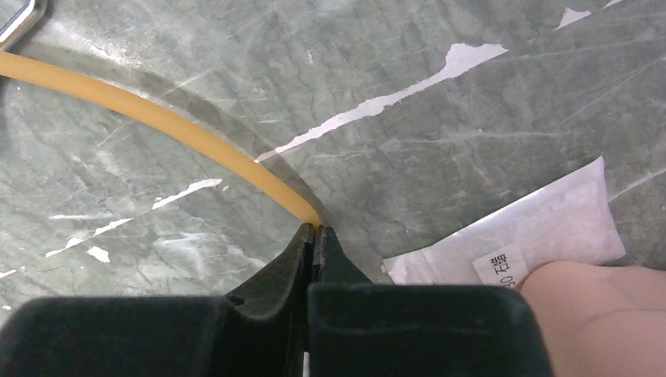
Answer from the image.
Seen from the camera, pixel column 497, row 126 lies at a depth of 13.7 centimetres.
Looking at pixel column 370, row 289 and pixel column 609, row 137, what sits nearer the lens is pixel column 370, row 289.
The Euclidean distance from pixel column 370, row 289 to pixel column 497, row 126 measures 12.2 centimetres.
Pixel column 56, row 234 lies at roughly 14.7 centimetres from the camera.
The z-distance from the camera to pixel column 533, row 205 is 15.0 centimetres.
The photo places pixel column 125, row 278 at a depth of 15.7 centimetres.
